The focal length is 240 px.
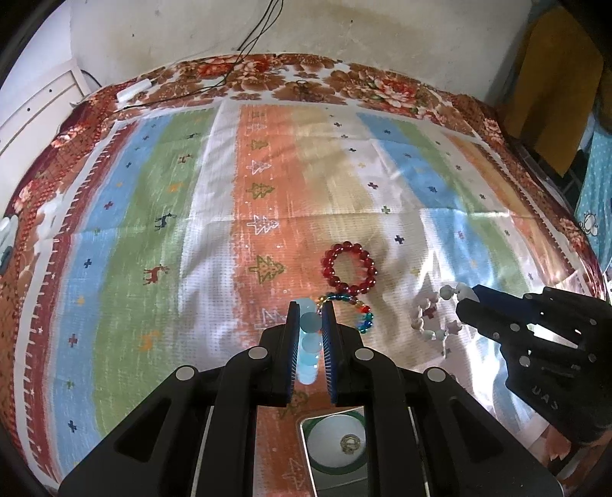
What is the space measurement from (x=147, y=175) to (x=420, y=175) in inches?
21.27

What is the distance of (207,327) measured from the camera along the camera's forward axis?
0.220m

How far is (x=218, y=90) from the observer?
55.7cm

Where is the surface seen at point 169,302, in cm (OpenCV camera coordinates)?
(-15.8, 5.7, 22.5)

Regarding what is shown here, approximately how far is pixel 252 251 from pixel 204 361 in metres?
0.143

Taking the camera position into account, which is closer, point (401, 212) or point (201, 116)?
point (401, 212)

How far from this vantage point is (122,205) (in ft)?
0.948

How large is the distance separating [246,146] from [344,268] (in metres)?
0.303

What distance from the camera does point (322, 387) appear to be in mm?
206

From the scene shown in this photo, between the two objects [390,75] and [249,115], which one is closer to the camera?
[249,115]

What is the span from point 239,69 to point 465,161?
0.828 m

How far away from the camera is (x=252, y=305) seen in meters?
0.246

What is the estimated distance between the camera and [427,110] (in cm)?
71.0

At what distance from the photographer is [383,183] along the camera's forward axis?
399 mm

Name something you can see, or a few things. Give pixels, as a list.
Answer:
- ring [350,445]
- light blue bead bracelet [309,344]
- multicoloured bead bracelet [365,311]
- white plug [132,92]
- red bead bracelet [349,268]

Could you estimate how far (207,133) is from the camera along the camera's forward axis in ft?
1.383

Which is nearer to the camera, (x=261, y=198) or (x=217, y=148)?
(x=261, y=198)

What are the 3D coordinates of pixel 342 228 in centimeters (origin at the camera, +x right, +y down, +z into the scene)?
(4.5, -3.4, 32.5)
